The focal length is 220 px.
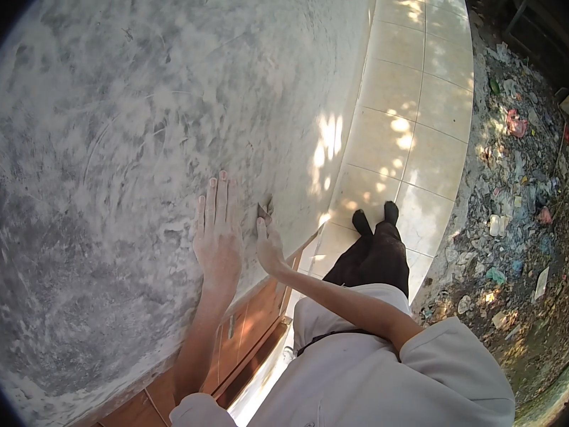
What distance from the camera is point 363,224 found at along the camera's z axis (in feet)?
4.379

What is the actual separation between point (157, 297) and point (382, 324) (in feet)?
1.224

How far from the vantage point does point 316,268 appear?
1.532 metres

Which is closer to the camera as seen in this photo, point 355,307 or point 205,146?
point 205,146

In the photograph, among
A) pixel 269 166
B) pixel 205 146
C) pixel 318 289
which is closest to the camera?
pixel 205 146

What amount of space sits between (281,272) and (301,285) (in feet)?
0.163

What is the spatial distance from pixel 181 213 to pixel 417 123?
145.2 centimetres

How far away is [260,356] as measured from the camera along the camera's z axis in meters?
1.226

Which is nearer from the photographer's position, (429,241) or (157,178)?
(157,178)

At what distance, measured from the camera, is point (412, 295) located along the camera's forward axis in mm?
1303

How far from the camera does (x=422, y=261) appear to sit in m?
1.227

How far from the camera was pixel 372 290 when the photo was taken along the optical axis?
18.31 inches

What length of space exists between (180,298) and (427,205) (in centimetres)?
140.4

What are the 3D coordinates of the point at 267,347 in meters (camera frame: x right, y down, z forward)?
(-0.128, 0.940, 1.334)

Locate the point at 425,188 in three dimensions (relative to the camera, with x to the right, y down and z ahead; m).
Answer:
(0.890, -0.165, 1.173)

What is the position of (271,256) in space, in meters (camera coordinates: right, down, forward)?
(-0.028, 0.088, 0.443)

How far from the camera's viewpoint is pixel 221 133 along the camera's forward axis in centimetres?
29.9

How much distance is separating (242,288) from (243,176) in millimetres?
316

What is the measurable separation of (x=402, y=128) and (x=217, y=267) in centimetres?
136.8

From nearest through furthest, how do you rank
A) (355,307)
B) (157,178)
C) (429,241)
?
(157,178), (355,307), (429,241)

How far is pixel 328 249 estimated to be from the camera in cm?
147.9

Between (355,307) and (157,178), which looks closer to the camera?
(157,178)

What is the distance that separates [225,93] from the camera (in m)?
0.270
